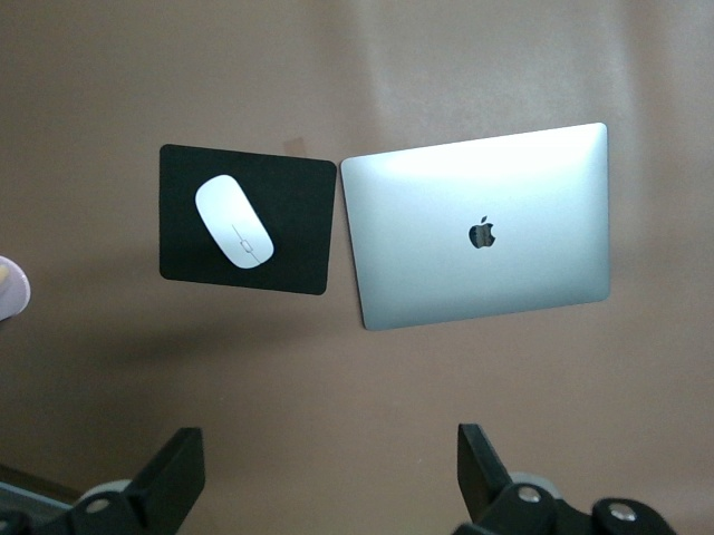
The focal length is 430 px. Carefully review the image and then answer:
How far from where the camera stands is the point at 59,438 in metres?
0.585

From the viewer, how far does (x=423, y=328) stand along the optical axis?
0.543m

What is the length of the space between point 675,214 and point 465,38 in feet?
1.053

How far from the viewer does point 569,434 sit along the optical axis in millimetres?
575

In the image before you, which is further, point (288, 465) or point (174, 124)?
point (288, 465)

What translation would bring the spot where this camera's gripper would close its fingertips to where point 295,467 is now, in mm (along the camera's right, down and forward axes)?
(-79, 206, 427)

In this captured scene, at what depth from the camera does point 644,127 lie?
48.6 cm

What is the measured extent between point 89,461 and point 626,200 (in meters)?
0.775

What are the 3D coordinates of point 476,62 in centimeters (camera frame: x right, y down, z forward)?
(12.8, -23.1, 47.3)

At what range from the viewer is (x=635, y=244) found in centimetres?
51.6

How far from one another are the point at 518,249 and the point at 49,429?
25.97 inches

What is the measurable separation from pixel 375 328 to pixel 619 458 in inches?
15.12

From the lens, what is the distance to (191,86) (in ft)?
1.581

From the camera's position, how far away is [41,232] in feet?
1.709

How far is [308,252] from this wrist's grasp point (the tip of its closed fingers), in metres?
0.372

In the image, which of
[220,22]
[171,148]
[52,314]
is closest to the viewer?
[220,22]

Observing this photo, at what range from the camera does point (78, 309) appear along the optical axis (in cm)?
54.3

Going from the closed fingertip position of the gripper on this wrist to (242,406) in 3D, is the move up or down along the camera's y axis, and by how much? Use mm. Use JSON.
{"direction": "down", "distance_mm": 115}

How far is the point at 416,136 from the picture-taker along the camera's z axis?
1.612 feet

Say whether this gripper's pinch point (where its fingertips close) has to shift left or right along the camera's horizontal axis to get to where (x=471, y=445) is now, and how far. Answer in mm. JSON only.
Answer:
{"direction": "right", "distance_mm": 44}

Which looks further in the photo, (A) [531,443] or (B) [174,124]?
(A) [531,443]

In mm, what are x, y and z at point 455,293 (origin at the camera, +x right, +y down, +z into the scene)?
(116, 26, 527)

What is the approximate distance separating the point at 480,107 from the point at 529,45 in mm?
82

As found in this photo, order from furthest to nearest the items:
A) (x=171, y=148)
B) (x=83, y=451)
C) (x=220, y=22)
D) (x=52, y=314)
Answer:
(x=83, y=451)
(x=52, y=314)
(x=171, y=148)
(x=220, y=22)

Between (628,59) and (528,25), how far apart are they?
0.387 ft

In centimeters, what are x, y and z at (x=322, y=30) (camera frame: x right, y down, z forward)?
(-4.1, -26.4, 46.8)
